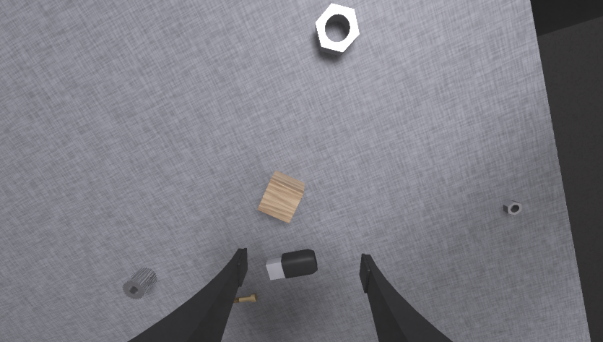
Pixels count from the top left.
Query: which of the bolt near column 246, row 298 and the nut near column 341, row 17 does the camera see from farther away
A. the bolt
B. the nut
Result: A
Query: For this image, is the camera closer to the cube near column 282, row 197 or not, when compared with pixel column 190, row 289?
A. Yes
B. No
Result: A
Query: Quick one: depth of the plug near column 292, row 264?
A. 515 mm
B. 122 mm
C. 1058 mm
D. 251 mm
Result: D
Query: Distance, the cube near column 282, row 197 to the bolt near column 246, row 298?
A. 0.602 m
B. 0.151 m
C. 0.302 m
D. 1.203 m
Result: B
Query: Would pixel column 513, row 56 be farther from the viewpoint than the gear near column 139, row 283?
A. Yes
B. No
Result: B
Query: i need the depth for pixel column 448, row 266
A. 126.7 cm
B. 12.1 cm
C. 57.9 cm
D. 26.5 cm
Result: D
